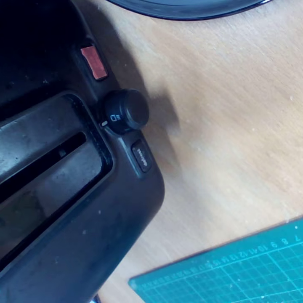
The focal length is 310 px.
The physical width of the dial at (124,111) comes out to 3.6cm.
